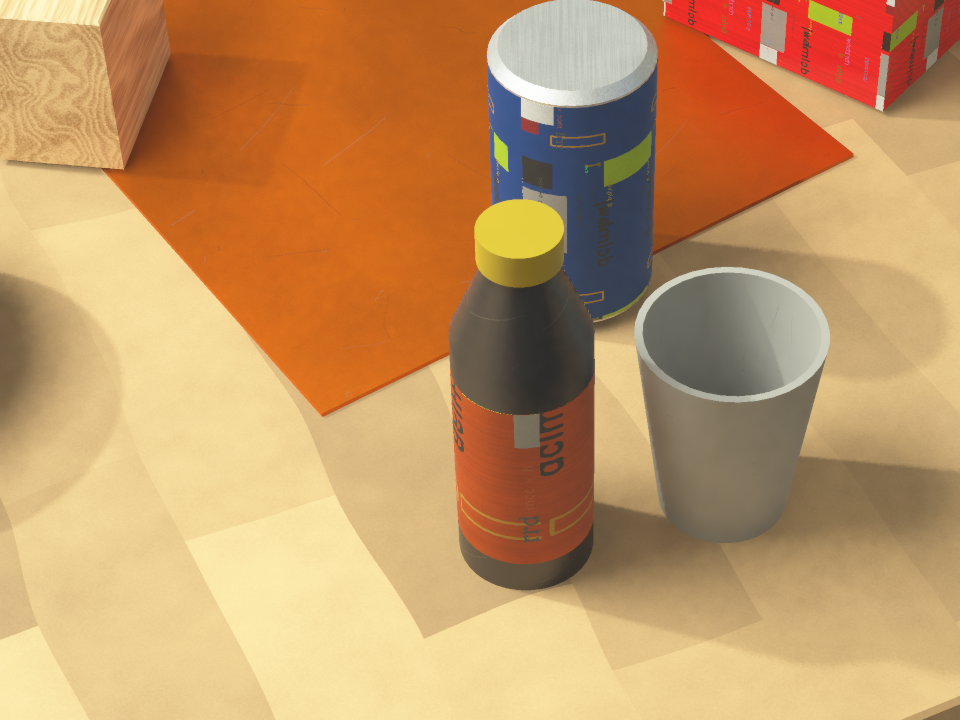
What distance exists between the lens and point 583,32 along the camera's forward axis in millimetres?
954

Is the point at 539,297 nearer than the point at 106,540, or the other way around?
the point at 539,297

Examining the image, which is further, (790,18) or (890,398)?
(790,18)

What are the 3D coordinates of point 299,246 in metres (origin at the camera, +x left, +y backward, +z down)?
(0.077, -1.053, -0.049)

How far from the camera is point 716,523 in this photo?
920 mm

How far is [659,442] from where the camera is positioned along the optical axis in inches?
35.59

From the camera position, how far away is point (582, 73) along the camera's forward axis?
935 mm

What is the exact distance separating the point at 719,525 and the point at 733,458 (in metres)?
0.043

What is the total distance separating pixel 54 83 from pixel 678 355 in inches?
12.40

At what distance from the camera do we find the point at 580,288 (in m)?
0.994

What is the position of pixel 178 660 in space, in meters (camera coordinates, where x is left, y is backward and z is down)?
(0.110, -0.897, 0.109)

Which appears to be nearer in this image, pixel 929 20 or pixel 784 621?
pixel 784 621

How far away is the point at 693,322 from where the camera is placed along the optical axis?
36.22 inches

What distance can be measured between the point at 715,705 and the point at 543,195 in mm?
214

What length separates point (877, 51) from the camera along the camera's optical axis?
108.6cm

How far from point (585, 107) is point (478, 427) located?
142mm

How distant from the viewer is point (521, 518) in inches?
34.94
